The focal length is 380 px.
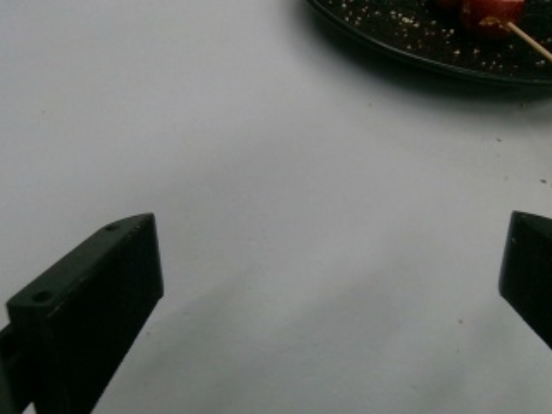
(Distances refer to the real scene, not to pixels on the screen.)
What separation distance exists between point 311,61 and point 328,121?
0.048 metres

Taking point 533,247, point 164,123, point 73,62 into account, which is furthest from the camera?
point 73,62

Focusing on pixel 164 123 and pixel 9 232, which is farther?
pixel 164 123

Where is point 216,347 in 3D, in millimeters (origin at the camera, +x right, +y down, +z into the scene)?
(-18, 42, 113)

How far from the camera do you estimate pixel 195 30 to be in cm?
21.4

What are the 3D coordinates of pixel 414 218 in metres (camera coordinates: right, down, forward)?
(0.053, 0.004, 0.141)

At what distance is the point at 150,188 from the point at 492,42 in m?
0.193

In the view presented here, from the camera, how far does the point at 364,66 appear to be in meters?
0.198

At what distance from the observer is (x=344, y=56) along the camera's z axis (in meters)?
0.203

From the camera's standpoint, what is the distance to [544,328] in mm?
76

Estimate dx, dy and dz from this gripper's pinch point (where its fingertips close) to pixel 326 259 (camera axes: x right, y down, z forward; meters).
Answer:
(0.003, 0.011, 0.018)

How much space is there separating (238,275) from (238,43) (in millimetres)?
138

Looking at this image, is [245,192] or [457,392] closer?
[457,392]

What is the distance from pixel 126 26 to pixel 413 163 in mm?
174

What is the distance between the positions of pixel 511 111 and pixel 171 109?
0.541 ft

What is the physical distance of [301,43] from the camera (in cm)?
20.8

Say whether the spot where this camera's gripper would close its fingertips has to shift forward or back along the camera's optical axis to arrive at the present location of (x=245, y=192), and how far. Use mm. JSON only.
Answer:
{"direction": "forward", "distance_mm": 34}

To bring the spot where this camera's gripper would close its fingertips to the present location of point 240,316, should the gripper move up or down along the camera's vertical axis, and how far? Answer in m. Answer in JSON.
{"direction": "down", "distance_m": 0.027}

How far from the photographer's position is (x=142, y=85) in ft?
0.603

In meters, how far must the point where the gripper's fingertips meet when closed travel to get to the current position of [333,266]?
0.021

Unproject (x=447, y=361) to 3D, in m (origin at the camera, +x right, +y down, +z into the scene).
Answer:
(0.052, 0.047, 0.112)

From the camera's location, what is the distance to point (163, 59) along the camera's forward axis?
0.197 m

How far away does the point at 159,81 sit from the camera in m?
0.185

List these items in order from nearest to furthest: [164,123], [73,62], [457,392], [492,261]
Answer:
1. [457,392]
2. [492,261]
3. [164,123]
4. [73,62]

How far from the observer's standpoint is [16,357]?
0.056 metres

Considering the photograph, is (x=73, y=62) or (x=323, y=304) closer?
(x=323, y=304)

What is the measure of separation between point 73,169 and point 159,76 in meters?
0.066
